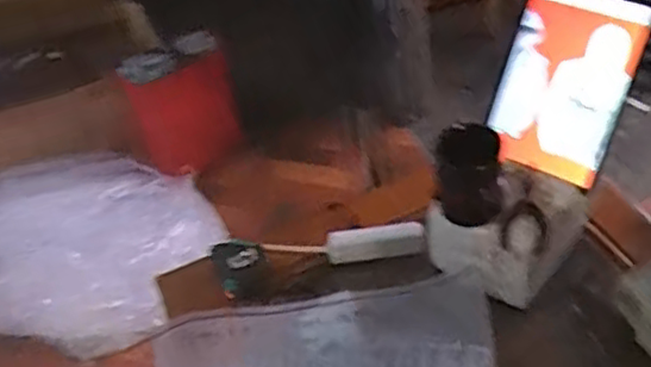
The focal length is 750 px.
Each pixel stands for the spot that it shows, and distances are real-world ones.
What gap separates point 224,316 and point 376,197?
297mm

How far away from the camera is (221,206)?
2048 millimetres

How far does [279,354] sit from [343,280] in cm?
13.6

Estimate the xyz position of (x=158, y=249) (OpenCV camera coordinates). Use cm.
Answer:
(-37.8, 15.0, 173.5)

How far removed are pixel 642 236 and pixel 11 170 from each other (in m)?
1.648

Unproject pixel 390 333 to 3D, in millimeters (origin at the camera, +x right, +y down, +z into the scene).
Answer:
(81, 183, 926)

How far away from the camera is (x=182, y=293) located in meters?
1.042

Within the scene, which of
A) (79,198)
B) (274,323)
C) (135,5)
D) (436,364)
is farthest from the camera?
(135,5)

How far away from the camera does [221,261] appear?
102.6 cm

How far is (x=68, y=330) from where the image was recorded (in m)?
1.662

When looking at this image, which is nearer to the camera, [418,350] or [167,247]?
[418,350]

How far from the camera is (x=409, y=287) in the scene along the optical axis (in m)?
0.977

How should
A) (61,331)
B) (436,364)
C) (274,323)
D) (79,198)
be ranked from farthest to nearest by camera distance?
(79,198) → (61,331) → (274,323) → (436,364)

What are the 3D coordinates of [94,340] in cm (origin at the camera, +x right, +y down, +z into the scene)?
(-50.0, 33.9, 167.2)

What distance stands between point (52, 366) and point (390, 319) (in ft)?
3.317

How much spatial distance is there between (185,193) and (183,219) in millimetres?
82

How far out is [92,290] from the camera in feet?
5.404

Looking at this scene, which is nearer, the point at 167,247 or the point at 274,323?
the point at 274,323

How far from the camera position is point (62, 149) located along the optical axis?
6.756ft

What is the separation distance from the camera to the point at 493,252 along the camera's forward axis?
0.909 metres

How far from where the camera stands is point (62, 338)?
166.5 cm

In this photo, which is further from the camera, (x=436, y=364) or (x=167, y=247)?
(x=167, y=247)

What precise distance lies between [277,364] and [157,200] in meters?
1.033
